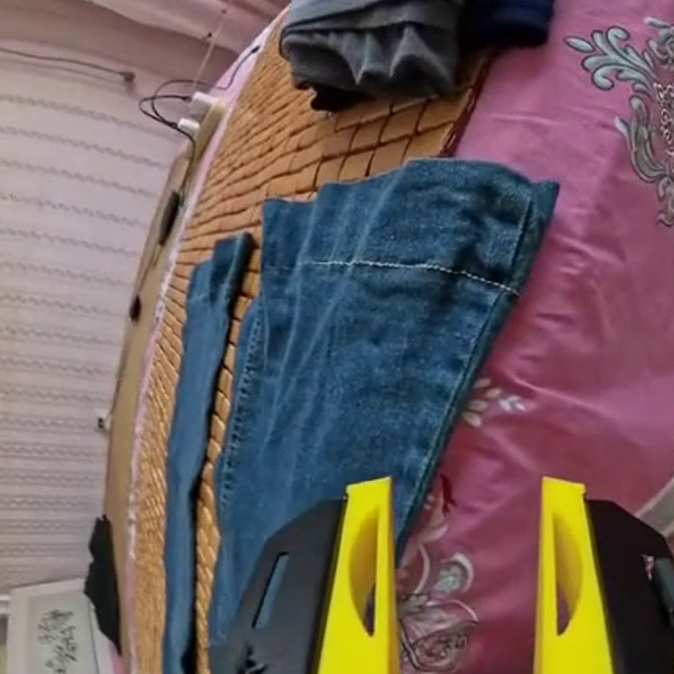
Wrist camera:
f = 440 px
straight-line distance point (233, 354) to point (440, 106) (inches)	11.5
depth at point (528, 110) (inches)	7.9
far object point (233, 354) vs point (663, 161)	point (233, 354)
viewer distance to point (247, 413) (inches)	13.7
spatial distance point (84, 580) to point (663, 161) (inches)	104.4
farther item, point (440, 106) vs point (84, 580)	point (84, 580)
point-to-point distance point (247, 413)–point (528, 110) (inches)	10.9
